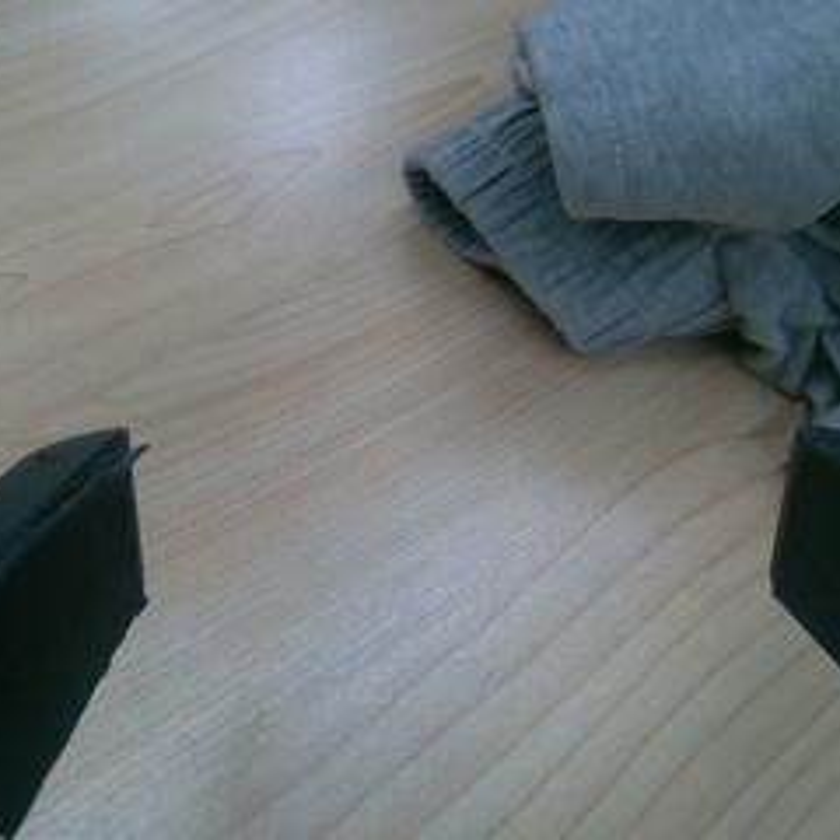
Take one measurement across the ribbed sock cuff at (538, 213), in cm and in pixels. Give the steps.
Physical size: about 8.8 cm
Edges: (435, 141), (704, 330)
Apparent size = sqrt((704 - 435)^2 + (330 - 141)^2) = 329 px
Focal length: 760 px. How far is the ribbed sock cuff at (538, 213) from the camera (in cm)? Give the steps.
Depth = focal length * physical size / apparent size = 760 * 8.8 / 329 = 20.3 cm
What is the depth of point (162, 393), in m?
0.193
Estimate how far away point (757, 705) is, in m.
0.160
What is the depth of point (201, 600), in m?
0.165
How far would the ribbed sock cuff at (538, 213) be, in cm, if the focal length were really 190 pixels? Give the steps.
Depth = focal length * physical size / apparent size = 190 * 8.8 / 329 = 5.1 cm
